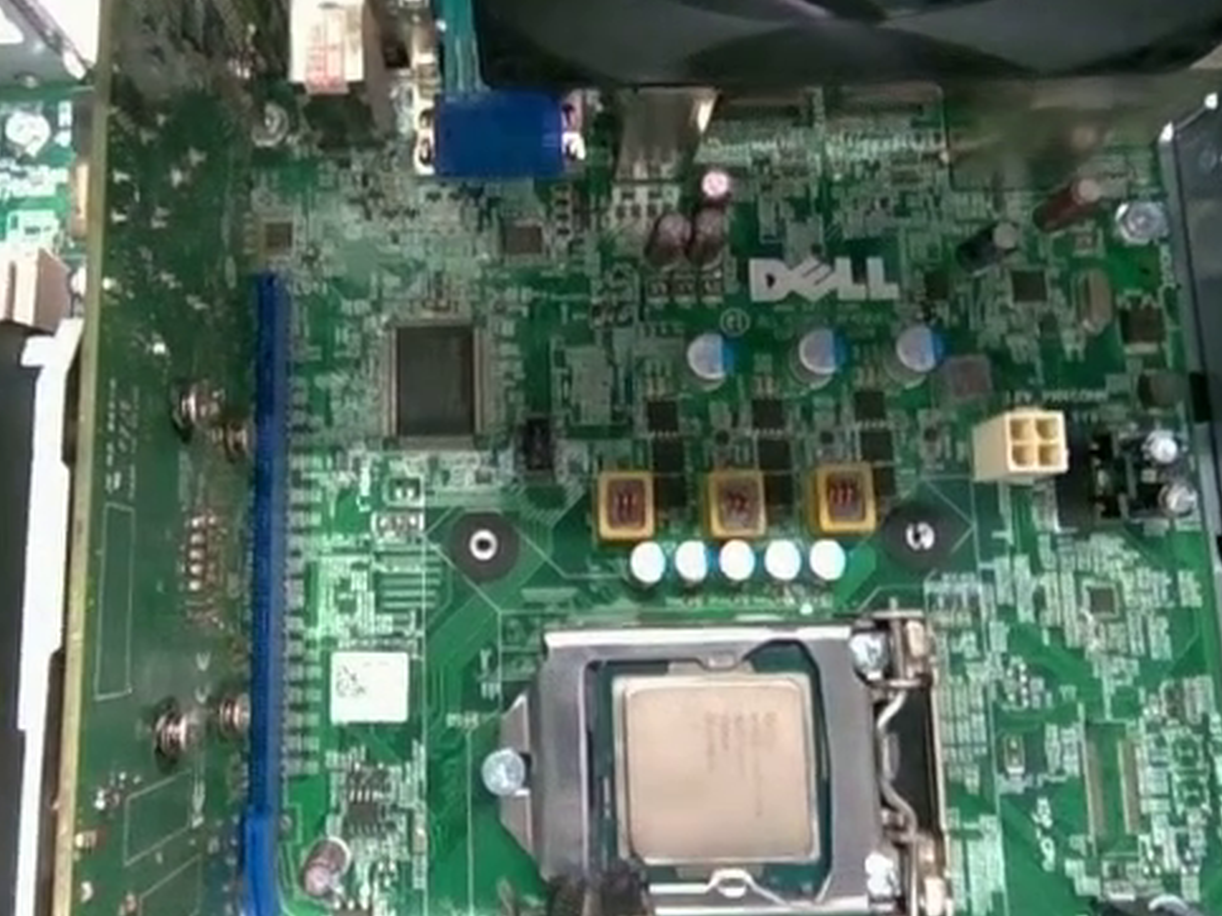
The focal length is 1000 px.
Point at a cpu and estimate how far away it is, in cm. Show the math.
Location: (719, 767)
Edges: (623, 773), (813, 767)
Apparent span = √((813 - 623)² + (773 - 767)²) = 190 px
True span ≈ 3.1 cm
Distance = focal length × true span / apparent span = 1000 × 3.1 / 190 = 16.3 cm
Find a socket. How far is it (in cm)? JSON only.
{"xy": [881, 778], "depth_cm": 16.4}
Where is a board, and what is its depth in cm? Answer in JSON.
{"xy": [428, 856], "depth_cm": 16.5}
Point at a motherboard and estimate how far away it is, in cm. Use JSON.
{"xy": [454, 201], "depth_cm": 18.1}
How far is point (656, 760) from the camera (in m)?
0.162
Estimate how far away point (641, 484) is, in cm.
16.8
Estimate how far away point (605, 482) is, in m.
0.167
